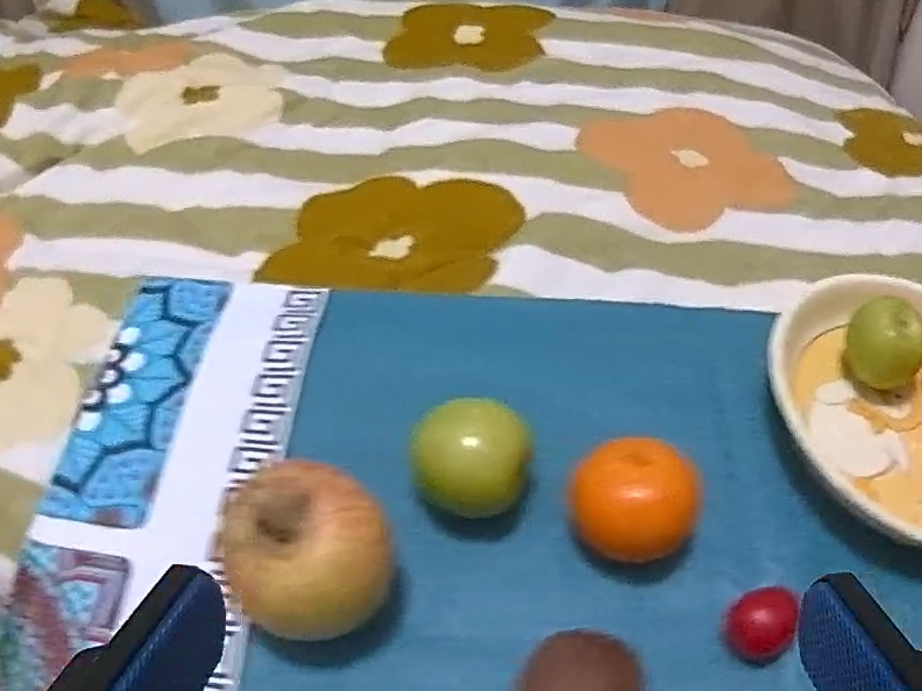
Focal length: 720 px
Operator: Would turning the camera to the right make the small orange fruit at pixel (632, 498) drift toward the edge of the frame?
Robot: No
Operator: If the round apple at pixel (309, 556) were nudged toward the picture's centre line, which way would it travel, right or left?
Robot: Right
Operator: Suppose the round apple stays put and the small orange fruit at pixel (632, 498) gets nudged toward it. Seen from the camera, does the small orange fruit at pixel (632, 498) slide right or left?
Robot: Left
